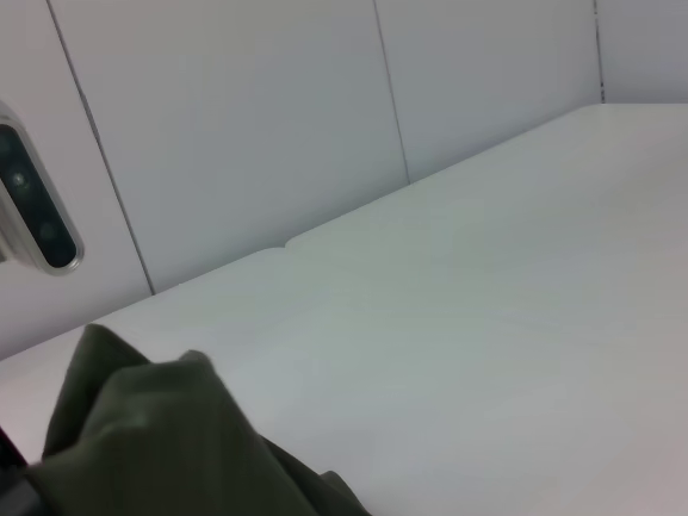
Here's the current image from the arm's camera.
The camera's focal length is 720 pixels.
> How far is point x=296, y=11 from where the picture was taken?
Roughly 86.3cm.
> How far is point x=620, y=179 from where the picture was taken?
Roughly 81.7cm.
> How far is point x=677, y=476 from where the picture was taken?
Roughly 37.1cm.
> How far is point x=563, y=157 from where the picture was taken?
Roughly 94.1cm.
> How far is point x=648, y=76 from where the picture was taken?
Roughly 108.3cm.
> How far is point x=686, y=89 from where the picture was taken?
Roughly 104.2cm.
